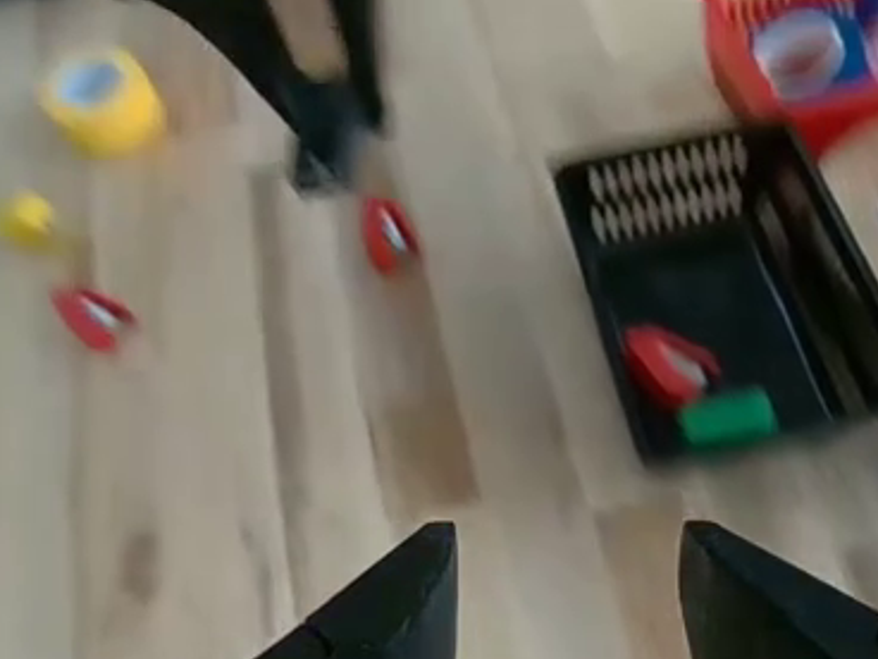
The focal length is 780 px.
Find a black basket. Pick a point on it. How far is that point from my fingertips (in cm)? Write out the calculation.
Where the fingertips would meet: at (580, 549), depth: about 10.9 cm
Black basket: at (716, 249), depth: about 38.3 cm
Ahead = object depth - fingertip depth = 38.3 - 10.9 = 27.4 cm
Right of the fingertips: about 9.4 cm
Down from the fingertips: about -10.2 cm
Total distance = sqrt(ahead^2 + right^2 + down^2) = sqrt(27.4^2 + 9.4^2 + (-10.2)^2) = 30.7 cm
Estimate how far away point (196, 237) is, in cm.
42.2
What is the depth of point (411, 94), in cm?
45.7
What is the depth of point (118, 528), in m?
0.349
